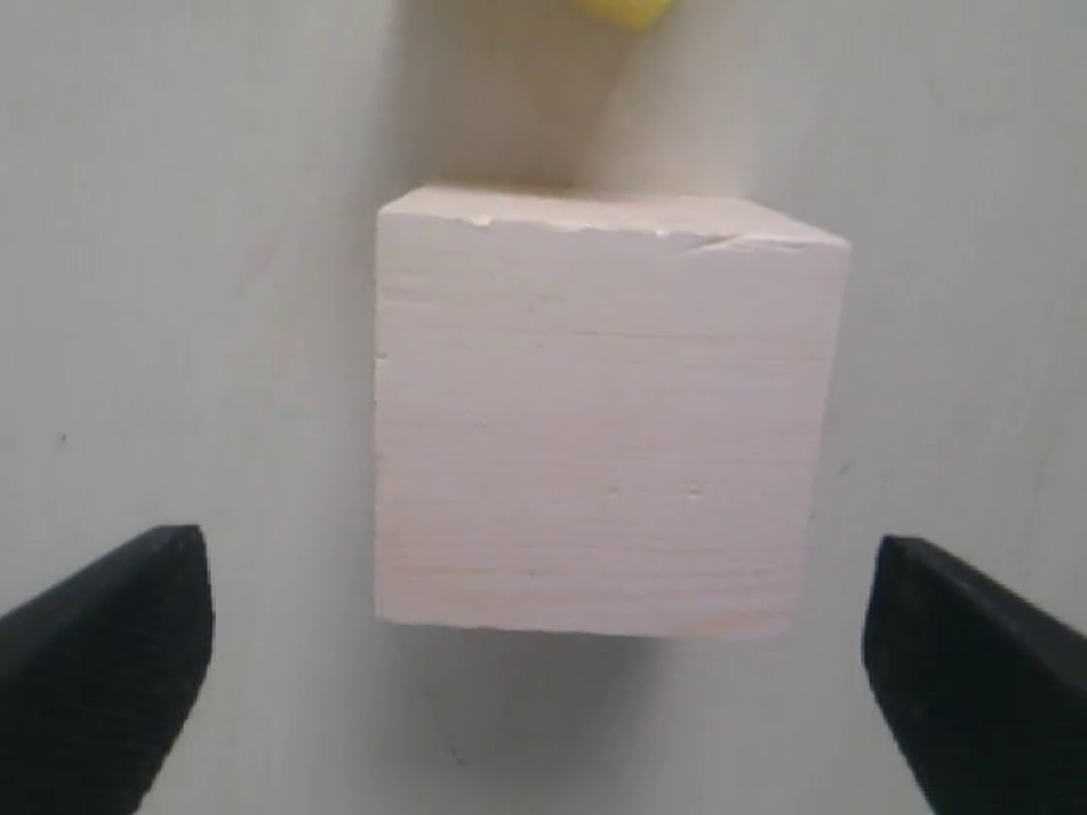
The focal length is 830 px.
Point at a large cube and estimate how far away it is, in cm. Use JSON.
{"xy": [605, 365], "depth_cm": 14.6}
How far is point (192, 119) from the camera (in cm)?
21.3
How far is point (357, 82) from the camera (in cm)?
21.0
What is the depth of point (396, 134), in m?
0.213
